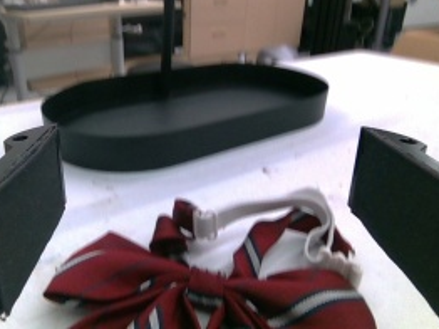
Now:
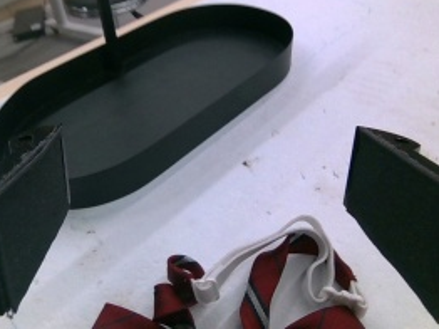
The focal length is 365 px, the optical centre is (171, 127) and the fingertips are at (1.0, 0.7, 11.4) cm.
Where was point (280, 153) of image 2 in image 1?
[300, 169]
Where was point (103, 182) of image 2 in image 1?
[127, 152]
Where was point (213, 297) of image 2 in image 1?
[211, 233]
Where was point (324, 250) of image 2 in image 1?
[325, 222]
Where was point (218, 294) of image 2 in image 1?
[216, 233]
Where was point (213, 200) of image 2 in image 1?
[228, 188]
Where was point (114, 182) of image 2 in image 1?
[137, 156]
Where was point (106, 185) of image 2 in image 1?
[129, 156]
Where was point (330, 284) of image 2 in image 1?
[328, 247]
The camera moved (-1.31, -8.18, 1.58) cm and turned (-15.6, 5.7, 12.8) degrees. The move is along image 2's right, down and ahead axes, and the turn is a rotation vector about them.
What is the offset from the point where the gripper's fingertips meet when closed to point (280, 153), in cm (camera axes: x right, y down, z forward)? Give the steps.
Same point in image 1: (300, 169)
Lens distortion: small
Without the rotation = (300, 169) rotated by (15.6, -5.7, -12.8) degrees = (257, 45)
Parallax in y = 45 - 153 = -108 px
Pixels from centre = 45 - 127 = -82 px
Depth = (focal length · move down - pixels from centre · move ahead) / parallax = (365 · (-8.18) - (-82) · 1.58) / (-108) = (-2985.7 - (-129.56)) / (-108) = -2856.14 / (-108) = 26.4 cm
Right of the camera = (x - centre x) · depth / focal length = (280 - 171) · 26.4 / 365 = 7.9 cm
Down from the camera = (y - centre y) · depth / focal length = (153 - 127) · 26.4 / 365 = 1.9 cm
Offset = (right, down, depth) - fingertips = (7.9, 1.9, 26.4) - (1.0, 0.7, 11.4) = (6.9, 1.2, 15.0) cm
Would closing now pinch that exact spot? no
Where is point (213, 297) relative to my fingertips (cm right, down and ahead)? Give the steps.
Same point in image 1: (211, 233)
Lens distortion: small
Without the rotation = (211, 233) rotated by (15.6, -5.7, -12.8) degrees = (184, 124)
Parallax in y = 124 - 297 = -173 px
Pixels from centre = 124 - 127 = -3 px
Depth = (focal length · move down - pixels from centre · move ahead) / parallax = (365 · (-8.18) - (-3) · 1.58) / (-173) = (-2985.7 - (-4.74)) / (-173) = -2980.96 / (-173) = 17.2 cm
Right of the camera = (x - centre x) · depth / focal length = (213 - 171) · 17.2 / 365 = 2.0 cm
Down from the camera = (y - centre y) · depth / focal length = (297 - 127) · 17.2 / 365 = 8.0 cm
Offset = (right, down, depth) - fingertips = (2.0, 8.0, 17.2) - (1.0, 0.7, 11.4) = (1.0, 7.3, 5.8) cm
Would closing now pinch that exact spot? no
